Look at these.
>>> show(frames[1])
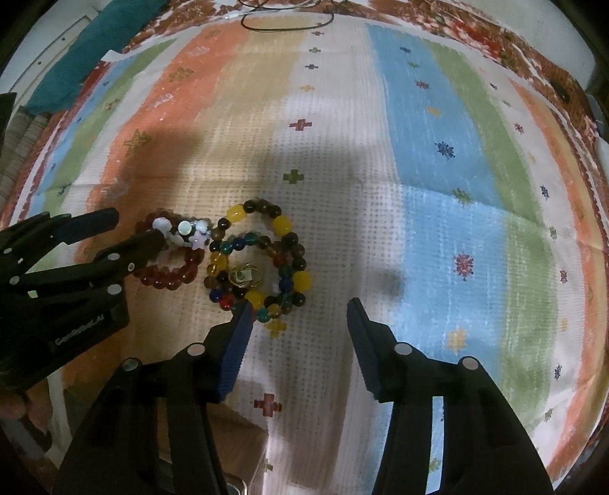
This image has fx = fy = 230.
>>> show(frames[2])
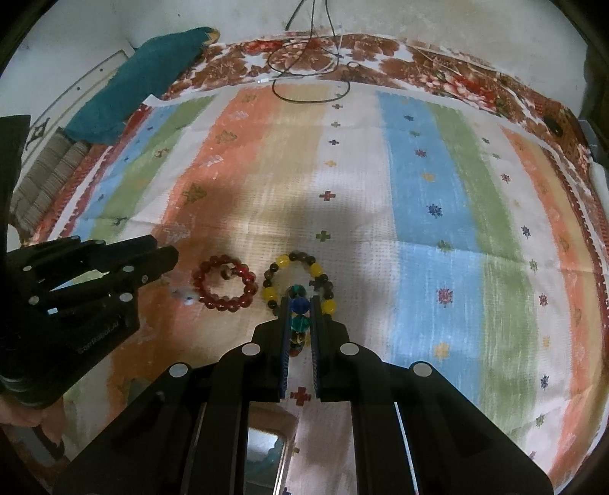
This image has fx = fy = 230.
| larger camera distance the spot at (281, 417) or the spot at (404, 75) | the spot at (404, 75) |
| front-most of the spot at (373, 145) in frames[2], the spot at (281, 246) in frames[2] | the spot at (281, 246) in frames[2] |
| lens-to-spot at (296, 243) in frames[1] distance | 16.1 cm |
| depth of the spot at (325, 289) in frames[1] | 15.3 cm |
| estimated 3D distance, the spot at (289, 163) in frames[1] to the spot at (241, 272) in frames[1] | 9.2 cm |
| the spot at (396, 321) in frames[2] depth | 20.9 cm |
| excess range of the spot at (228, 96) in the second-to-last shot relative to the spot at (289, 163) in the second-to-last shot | 3.0 cm |
